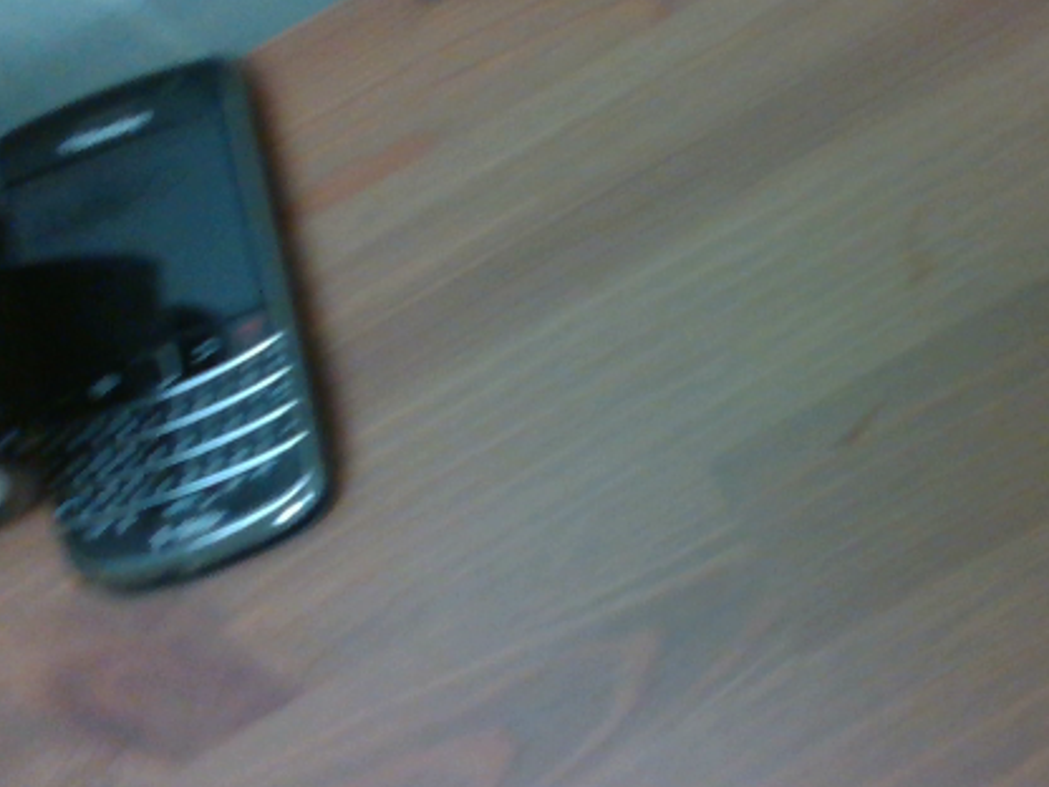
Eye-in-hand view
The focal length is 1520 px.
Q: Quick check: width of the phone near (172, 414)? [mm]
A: Just about 71 millimeters.
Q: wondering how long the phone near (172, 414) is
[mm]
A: I'd say 132 millimeters.
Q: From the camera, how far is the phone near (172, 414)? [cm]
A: Around 39.3 centimeters.
